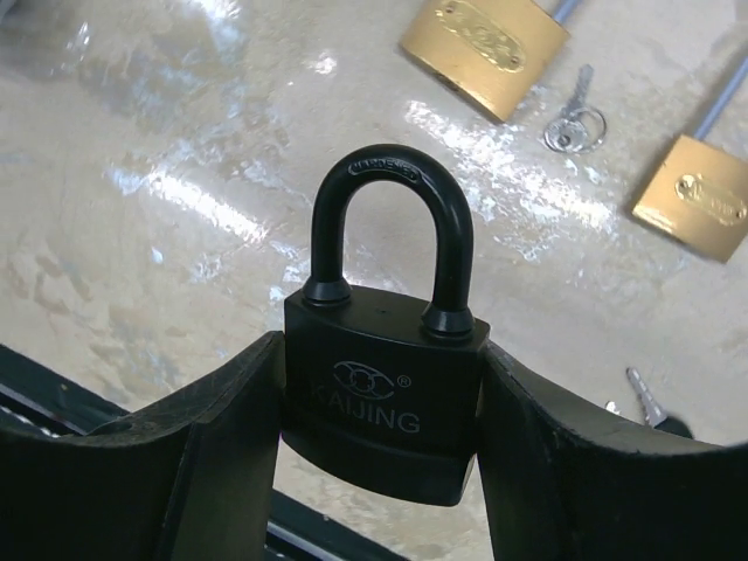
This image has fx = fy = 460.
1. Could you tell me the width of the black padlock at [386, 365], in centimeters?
About 5.4 cm
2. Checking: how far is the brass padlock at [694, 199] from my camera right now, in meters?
About 0.229 m
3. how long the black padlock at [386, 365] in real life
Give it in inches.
About 3.4 in
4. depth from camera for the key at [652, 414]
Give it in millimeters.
About 268 mm
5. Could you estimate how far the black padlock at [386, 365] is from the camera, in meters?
About 0.114 m
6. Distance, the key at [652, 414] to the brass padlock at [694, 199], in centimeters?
About 12.5 cm
